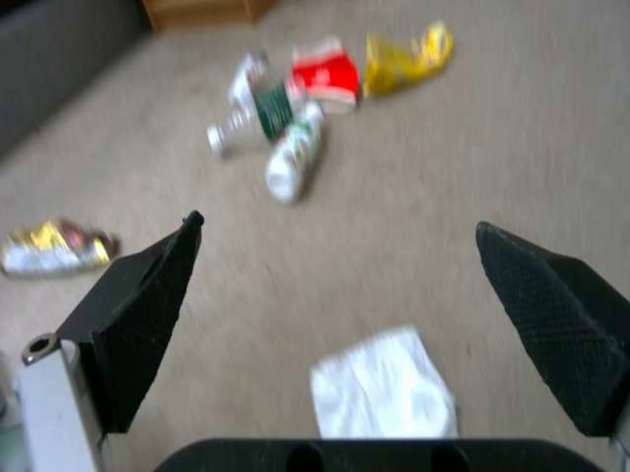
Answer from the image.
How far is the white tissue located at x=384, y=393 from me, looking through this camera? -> Approx. 273 mm
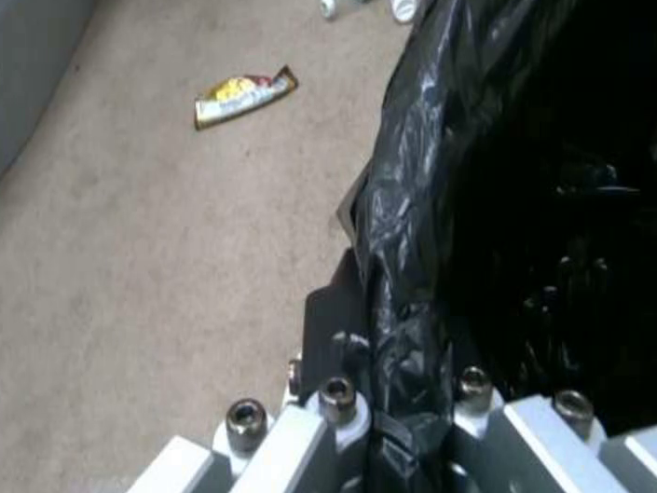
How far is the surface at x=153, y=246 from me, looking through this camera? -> Approx. 710 mm
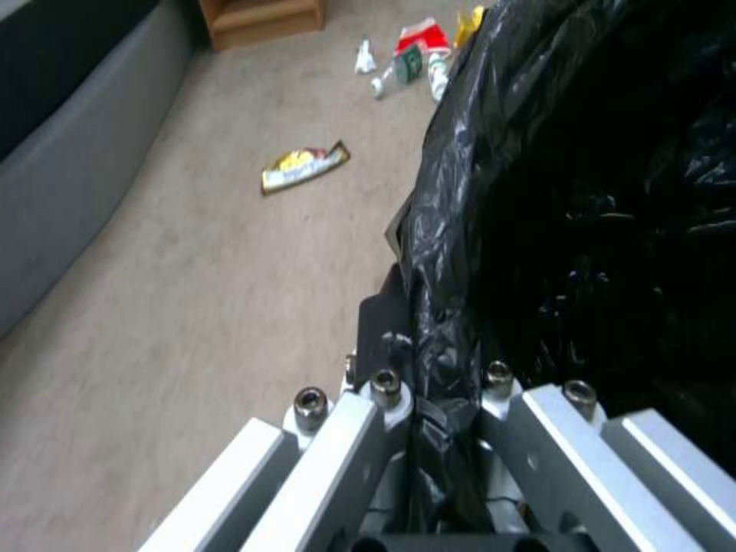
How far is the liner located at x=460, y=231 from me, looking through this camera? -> Approx. 109 mm
